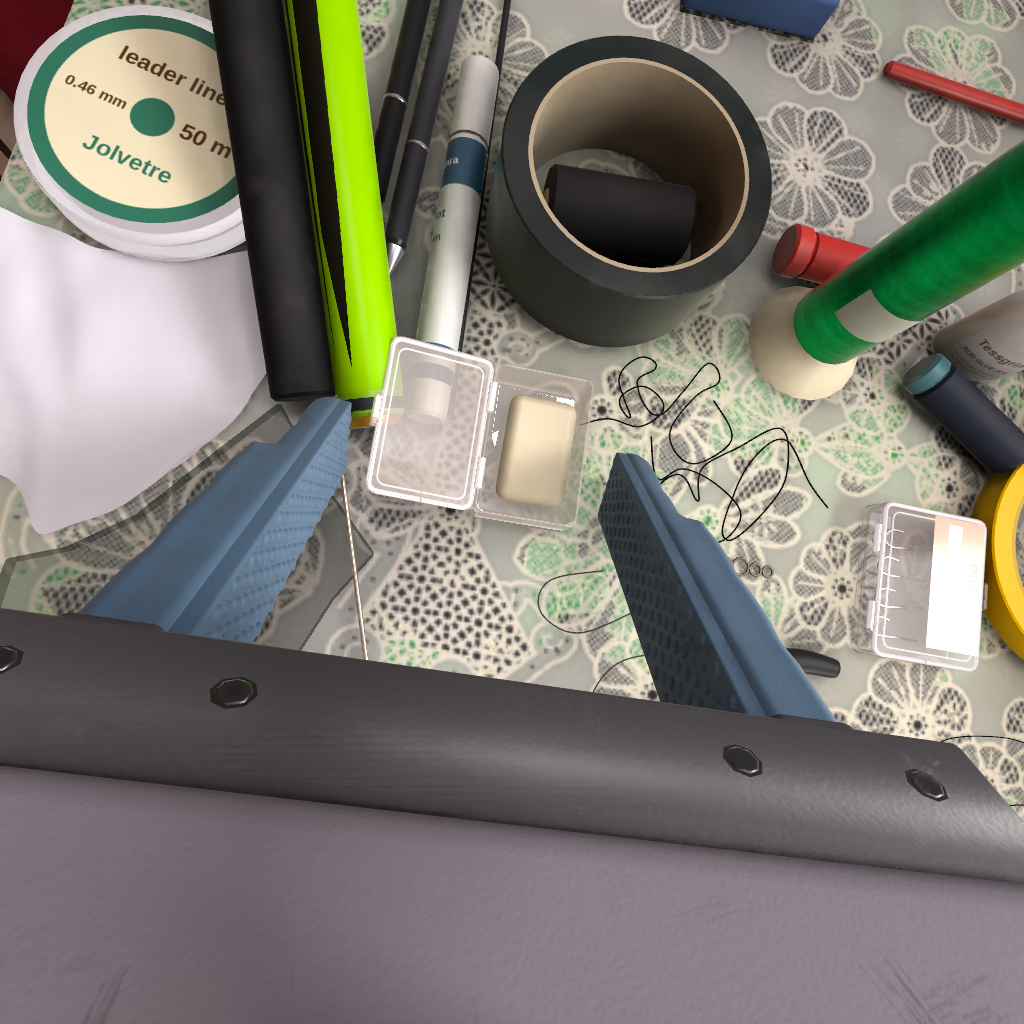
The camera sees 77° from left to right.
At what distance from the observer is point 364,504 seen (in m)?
0.22

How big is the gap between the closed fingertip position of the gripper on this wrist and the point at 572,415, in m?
0.04

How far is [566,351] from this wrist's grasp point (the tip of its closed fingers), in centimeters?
6.2

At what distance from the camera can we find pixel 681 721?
0.261 ft

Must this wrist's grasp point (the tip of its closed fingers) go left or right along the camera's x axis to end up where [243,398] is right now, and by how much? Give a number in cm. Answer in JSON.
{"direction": "left", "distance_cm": 8.1}

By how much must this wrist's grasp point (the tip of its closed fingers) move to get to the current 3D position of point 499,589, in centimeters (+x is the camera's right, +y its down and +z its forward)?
(0.6, 4.4, 1.7)

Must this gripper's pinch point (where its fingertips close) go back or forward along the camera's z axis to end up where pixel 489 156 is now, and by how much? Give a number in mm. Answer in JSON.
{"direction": "forward", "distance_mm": 36}

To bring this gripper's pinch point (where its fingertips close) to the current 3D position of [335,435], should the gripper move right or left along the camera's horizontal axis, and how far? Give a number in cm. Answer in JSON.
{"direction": "left", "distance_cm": 3.8}

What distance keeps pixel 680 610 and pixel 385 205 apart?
18.6 cm

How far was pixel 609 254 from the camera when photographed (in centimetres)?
23.5

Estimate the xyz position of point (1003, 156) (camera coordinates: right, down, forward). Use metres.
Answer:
(0.120, -0.087, 0.157)

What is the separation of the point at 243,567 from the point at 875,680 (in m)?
0.23

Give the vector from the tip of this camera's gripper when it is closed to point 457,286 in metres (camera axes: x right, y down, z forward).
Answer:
(-0.009, -0.062, 0.014)

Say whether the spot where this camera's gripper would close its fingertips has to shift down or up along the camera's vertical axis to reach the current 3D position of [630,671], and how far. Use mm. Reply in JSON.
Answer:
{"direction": "down", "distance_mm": 73}

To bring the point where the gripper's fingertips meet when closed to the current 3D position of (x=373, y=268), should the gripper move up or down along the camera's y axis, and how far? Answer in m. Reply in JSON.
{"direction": "up", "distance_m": 0.060}

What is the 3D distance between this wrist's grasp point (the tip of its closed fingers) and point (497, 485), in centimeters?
1.4

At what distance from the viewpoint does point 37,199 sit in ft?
0.71

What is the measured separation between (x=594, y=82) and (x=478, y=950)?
245mm

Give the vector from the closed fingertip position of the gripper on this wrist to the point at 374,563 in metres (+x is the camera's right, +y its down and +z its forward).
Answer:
(-0.037, 0.034, 0.011)

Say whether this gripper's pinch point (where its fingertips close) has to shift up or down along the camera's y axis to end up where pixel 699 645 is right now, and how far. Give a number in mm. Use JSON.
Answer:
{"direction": "down", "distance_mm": 42}
